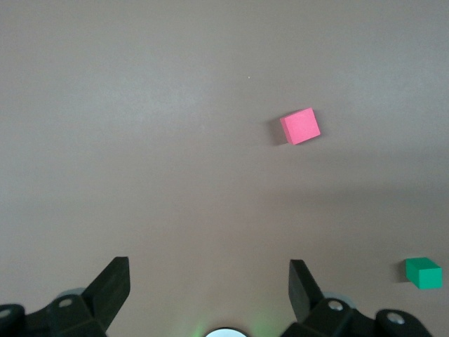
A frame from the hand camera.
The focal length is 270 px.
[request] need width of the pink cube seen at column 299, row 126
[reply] 6.6 cm
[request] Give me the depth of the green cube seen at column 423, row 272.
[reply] 61.2 cm
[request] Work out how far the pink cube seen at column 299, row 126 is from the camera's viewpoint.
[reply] 55.6 cm
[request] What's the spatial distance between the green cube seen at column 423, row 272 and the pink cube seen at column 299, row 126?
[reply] 44.1 cm
